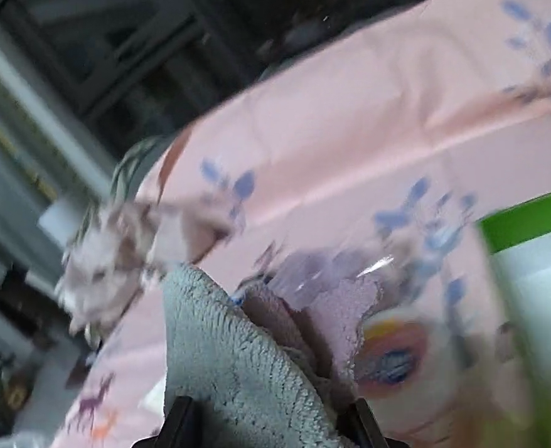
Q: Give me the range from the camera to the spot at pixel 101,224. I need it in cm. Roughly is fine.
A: 70 cm.
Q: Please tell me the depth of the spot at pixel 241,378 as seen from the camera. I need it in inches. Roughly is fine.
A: 4 in.
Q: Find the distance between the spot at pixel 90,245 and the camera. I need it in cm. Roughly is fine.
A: 71 cm.
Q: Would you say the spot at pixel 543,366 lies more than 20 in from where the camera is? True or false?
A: False.
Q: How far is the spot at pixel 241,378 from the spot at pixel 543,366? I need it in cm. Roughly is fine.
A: 23 cm.
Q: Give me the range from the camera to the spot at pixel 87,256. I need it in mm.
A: 713 mm.
